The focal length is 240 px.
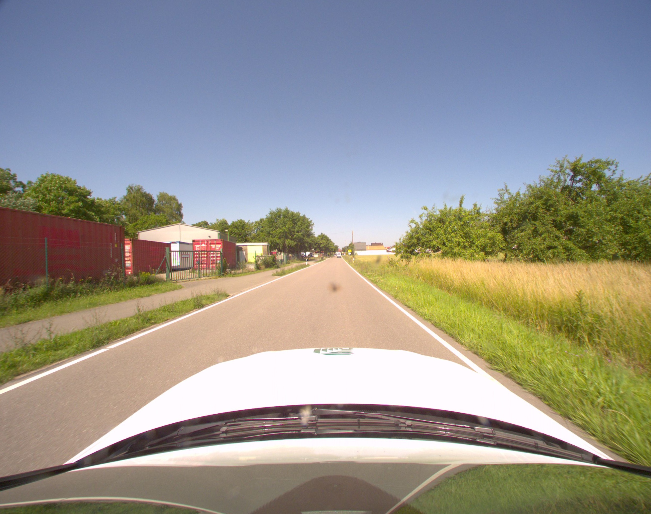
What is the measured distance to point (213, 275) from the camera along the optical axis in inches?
684

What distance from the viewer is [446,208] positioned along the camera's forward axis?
691 inches

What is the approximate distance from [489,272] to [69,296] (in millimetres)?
13282

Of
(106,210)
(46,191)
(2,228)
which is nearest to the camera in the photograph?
(2,228)

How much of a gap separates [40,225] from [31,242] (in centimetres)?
64

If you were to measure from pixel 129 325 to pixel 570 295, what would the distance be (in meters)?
9.44

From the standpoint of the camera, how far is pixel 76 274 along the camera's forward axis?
9424 millimetres

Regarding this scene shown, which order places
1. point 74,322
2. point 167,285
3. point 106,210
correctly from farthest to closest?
point 106,210 > point 167,285 > point 74,322

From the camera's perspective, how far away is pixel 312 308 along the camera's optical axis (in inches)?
282

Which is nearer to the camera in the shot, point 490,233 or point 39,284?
point 39,284

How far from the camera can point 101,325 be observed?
5.18 m

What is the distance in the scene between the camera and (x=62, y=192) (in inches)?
1511

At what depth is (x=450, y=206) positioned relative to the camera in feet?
56.0

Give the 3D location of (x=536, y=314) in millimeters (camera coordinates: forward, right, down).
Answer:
(5109, 4338, 1223)

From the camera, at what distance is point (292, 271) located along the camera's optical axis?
2296cm

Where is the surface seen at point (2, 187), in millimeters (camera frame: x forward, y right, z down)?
(32848, -44115, -9024)

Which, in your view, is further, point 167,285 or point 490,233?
point 490,233

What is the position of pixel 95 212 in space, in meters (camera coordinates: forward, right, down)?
(42.25, -40.73, -7.41)

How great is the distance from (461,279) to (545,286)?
351 centimetres

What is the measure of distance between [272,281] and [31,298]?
30.5 ft

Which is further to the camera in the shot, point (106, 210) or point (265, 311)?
point (106, 210)

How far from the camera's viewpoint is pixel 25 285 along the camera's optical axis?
7661 mm

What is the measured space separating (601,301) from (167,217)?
72064mm
